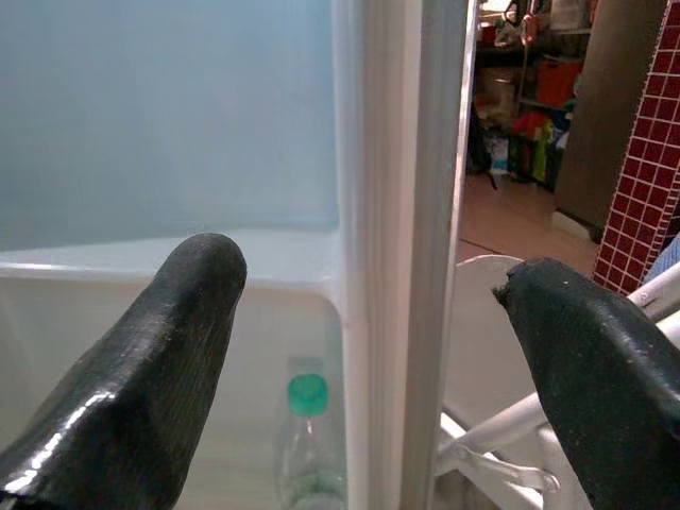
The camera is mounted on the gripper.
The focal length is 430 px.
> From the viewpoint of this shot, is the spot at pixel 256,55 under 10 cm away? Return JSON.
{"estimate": false}
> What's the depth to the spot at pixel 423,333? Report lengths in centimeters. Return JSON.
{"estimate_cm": 25.3}
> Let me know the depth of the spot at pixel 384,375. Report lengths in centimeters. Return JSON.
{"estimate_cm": 25.1}
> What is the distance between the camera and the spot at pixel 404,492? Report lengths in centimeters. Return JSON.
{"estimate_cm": 31.0}
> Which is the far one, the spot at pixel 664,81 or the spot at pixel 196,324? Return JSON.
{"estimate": "spot at pixel 664,81"}
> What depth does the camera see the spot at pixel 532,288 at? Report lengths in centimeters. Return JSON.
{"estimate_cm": 8.8}
